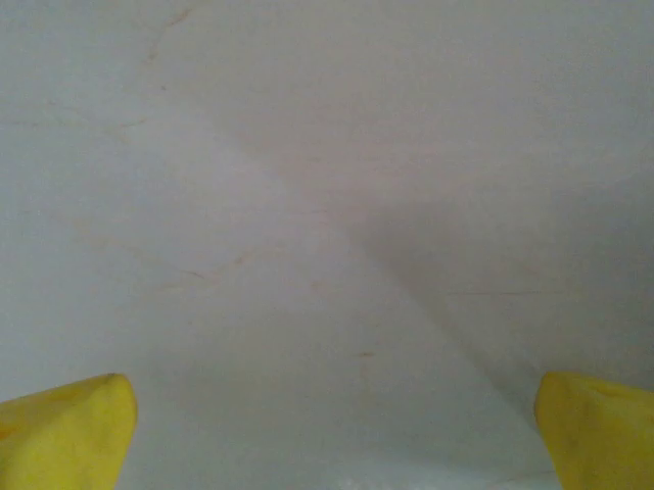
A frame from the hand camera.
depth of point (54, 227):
122 mm
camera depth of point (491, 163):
101 mm
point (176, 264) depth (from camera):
115 mm
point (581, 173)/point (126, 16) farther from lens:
point (126, 16)
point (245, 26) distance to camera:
111 mm
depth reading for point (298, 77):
109 mm
